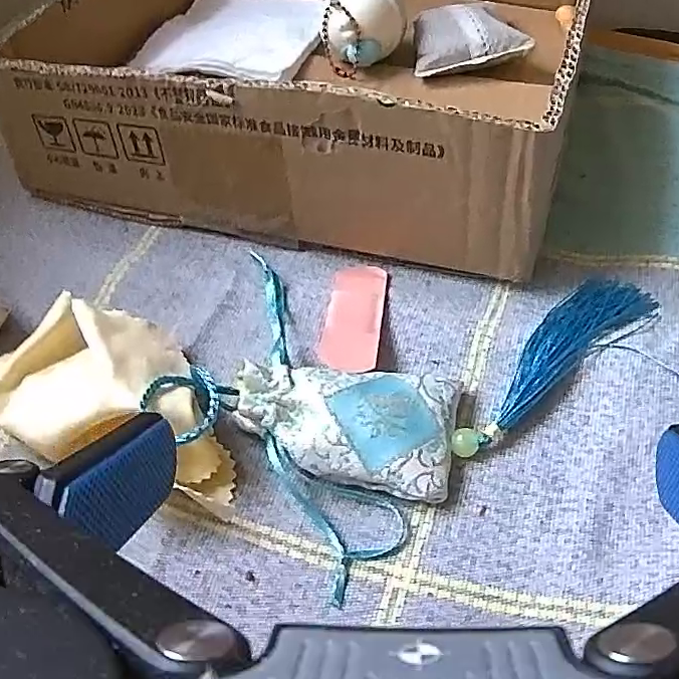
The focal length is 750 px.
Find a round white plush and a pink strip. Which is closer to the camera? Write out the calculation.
Round white plush: at (365, 14), depth ≈ 36.2 cm
Pink strip: at (354, 330), depth ≈ 27.1 cm
Compare the depths: 27.1 < 36.2
Closer to the camera: pink strip
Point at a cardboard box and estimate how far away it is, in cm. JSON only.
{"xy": [283, 164], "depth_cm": 28.2}
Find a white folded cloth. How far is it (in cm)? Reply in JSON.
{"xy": [234, 44], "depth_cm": 38.4}
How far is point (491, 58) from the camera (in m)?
0.37
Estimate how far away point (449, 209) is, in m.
0.28
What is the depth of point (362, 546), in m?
0.22
